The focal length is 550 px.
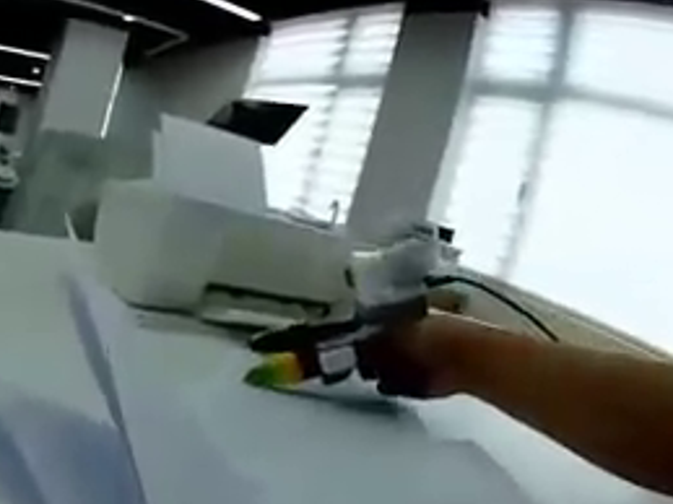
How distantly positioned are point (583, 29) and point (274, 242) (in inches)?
114.43

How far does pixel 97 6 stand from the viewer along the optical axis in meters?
4.70

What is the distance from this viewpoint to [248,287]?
2.449 ft

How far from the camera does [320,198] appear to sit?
13.042 ft

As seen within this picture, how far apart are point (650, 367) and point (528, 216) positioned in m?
2.57

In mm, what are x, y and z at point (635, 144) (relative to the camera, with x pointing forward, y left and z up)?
(2471, -1527, 635)

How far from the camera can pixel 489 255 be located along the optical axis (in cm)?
296.3

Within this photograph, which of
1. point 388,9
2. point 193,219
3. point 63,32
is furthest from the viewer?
point 63,32

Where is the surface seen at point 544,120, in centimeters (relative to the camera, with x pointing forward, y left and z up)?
(287.5, -117.2, 78.2)

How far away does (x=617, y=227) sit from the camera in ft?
8.13

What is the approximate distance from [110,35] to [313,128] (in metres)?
2.82

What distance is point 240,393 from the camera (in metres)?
0.44

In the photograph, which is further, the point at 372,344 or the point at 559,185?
the point at 559,185

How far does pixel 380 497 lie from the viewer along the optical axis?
0.33 meters

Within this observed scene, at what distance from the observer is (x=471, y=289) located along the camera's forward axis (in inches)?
115.93

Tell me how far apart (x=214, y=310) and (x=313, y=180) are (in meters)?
3.46

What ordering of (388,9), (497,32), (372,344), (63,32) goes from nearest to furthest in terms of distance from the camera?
(372,344) → (497,32) → (388,9) → (63,32)

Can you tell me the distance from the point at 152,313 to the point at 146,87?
6.36 metres

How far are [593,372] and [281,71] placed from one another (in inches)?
179.42

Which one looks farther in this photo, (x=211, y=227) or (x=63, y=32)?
(x=63, y=32)

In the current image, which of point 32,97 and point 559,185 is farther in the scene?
point 32,97

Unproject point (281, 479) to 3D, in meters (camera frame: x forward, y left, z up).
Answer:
(0.311, 0.031, -0.137)

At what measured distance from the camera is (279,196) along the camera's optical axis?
14.110ft
